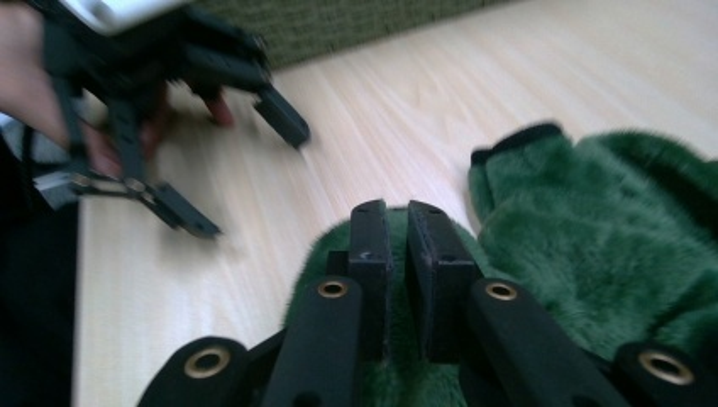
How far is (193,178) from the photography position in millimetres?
246

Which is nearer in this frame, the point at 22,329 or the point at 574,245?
the point at 574,245

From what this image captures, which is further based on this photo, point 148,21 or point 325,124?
point 325,124

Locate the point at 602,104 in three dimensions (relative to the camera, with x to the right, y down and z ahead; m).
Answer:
(0.173, -0.070, 0.260)

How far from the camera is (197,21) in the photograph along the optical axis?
0.209 meters

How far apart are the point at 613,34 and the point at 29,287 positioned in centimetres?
51.7

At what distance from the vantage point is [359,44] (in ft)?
1.040

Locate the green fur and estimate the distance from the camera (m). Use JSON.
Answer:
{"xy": [610, 246], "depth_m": 0.145}

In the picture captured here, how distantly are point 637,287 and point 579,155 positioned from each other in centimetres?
7.0

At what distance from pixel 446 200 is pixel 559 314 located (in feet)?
0.312

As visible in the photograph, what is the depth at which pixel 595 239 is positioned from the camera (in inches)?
5.81

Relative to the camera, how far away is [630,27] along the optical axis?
0.312 metres

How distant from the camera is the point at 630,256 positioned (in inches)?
5.61

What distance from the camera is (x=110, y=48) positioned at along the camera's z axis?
17.6 centimetres

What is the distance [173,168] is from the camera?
0.830 feet

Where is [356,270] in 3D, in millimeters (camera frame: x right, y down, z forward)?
(0, 13, 74)

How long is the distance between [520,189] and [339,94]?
0.525ft

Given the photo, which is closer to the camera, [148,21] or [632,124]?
[148,21]
